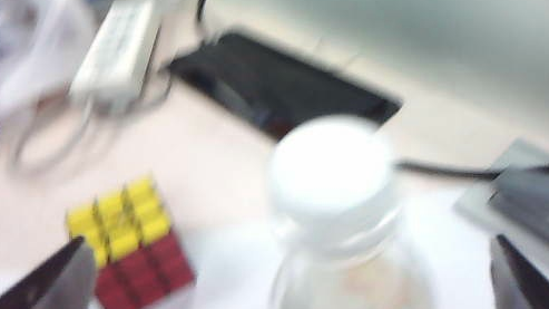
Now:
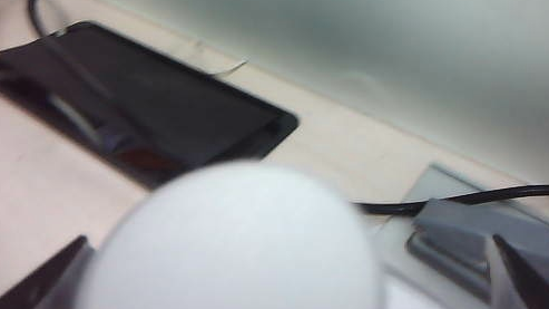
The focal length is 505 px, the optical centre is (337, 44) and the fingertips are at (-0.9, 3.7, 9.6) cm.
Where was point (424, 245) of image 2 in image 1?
[504, 202]
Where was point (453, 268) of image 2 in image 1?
[527, 219]
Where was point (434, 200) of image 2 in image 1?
[516, 168]
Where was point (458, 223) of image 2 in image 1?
[531, 185]
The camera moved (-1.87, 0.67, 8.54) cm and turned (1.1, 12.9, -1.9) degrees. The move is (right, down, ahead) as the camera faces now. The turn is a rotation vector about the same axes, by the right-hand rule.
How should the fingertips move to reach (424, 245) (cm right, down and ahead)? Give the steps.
Match in image 1: (504, 202)
Lens distortion: small
Without the rotation = (504, 202) rotated by (-1.1, -12.9, 1.9) degrees = (380, 209)
Shift in x = 380 - 424 = -44 px
Pixels from centre = 380 - 337 = 43 px
Depth = (focal length * move right - pixels from centre * move ahead) / shift = (505 * (-1.87) - 43 * 8.54) / (-44) = (-944.35 - 367.22) / (-44) = -1311.57 / (-44) = 29.8 cm
Right of the camera = (x - centre x) * depth / focal length = (424 - 337) * 29.8 / 505 = 5.1 cm
Down from the camera = (y - centre y) * depth / focal length = (245 - 44) * 29.8 / 505 = 11.9 cm
From the fingertips = (right, down, depth) - fingertips = (5.1, 11.9, 29.8) - (-0.9, 3.7, 9.6) = (6.0, 8.2, 20.2) cm
Between the fingers? no
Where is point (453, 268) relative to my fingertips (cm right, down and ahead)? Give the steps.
Match in image 1: (527, 219)
Lens distortion: small
Without the rotation = (527, 219) rotated by (-1.1, -12.9, 1.9) degrees = (401, 224)
Shift in x = 401 - 453 = -52 px
Pixels from centre = 401 - 337 = 64 px
Depth = (focal length * move right - pixels from centre * move ahead) / shift = (505 * (-1.87) - 64 * 8.54) / (-52) = (-944.35 - 546.56) / (-52) = -1490.91 / (-52) = 28.7 cm
Right of the camera = (x - centre x) * depth / focal length = (453 - 337) * 28.7 / 505 = 6.6 cm
Down from the camera = (y - centre y) * depth / focal length = (268 - 44) * 28.7 / 505 = 12.7 cm
From the fingertips = (right, down, depth) - fingertips = (6.6, 12.7, 28.7) - (-0.9, 3.7, 9.6) = (7.5, 9.0, 19.1) cm
Between the fingers? no
